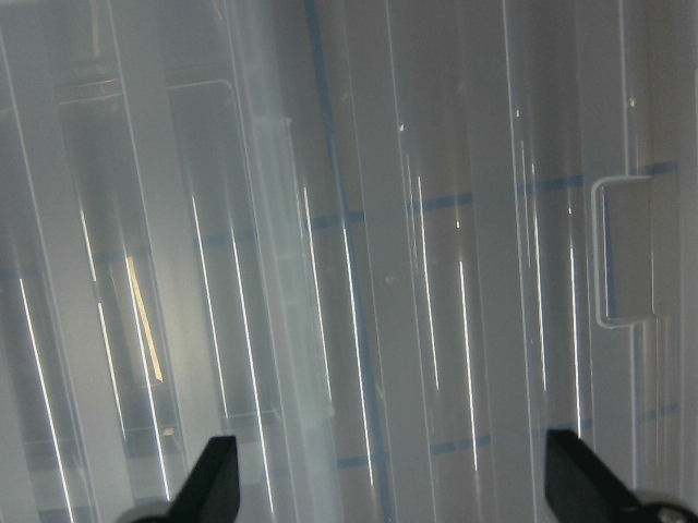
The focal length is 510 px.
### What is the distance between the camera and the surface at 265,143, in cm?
The camera is 45.3 cm from the surface at 265,143.

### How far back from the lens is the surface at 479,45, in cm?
The camera is 44.7 cm from the surface at 479,45.

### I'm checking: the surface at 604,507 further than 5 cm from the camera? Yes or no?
yes

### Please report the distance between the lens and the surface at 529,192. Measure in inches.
I'd say 18.4 in.

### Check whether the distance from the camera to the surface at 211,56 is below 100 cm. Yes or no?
yes

